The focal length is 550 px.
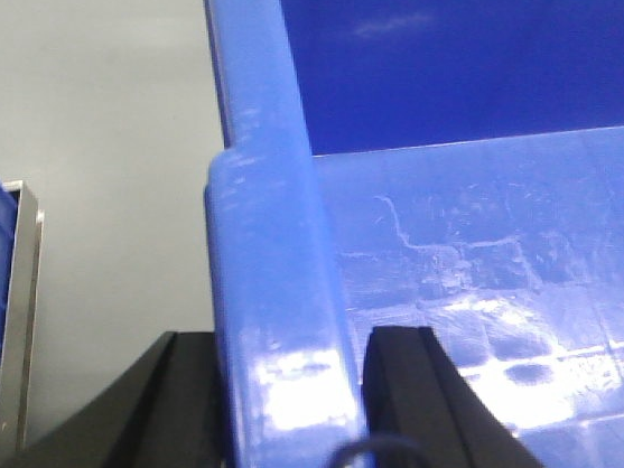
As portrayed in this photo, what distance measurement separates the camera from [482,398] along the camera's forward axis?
0.272m

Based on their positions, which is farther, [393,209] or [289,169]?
[393,209]

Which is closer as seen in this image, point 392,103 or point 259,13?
point 259,13

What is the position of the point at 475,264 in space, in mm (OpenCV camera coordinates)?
(86, 16, 299)

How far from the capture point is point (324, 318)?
3.96 inches

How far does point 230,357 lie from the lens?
9.6cm

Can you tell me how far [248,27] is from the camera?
0.412 feet

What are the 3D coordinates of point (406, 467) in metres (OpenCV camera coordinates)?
(0.013, 0.032, 0.080)

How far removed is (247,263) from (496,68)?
8.55 inches

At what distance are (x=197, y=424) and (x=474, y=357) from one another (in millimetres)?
217

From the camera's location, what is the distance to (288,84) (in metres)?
0.113

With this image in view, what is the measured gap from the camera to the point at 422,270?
29.6 centimetres

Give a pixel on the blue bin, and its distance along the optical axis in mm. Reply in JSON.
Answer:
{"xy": [478, 272], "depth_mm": 298}

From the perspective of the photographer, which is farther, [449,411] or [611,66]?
[611,66]

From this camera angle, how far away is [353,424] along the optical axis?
9.1cm

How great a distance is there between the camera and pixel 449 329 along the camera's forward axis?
0.264 metres

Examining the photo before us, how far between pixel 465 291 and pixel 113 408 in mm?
232

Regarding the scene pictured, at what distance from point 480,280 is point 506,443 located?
0.737 ft
